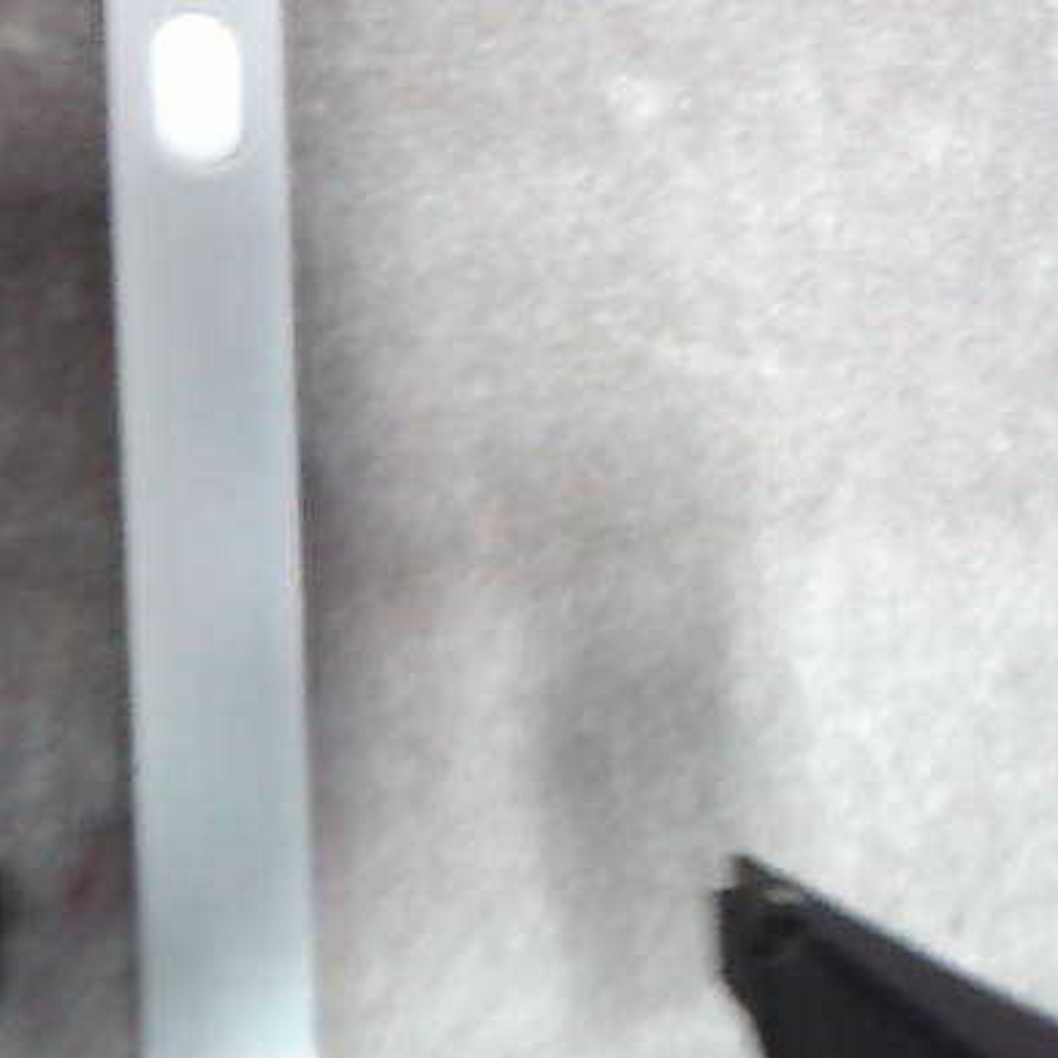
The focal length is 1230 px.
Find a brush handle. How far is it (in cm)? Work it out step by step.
Position in the image: (212, 625)
Opposite edges: (129, 630), (302, 625)
Span in the image = sqrt((302 - 129)^2 + (630 - 625)^2) = 173 px
Actual span: about 1.9 cm
Distance from the camera = focal length * actual span / span in the image = 1230 * 1.9 / 173 = 13.5 cm
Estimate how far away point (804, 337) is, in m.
0.177
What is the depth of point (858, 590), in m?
0.176
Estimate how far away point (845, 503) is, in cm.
17.7
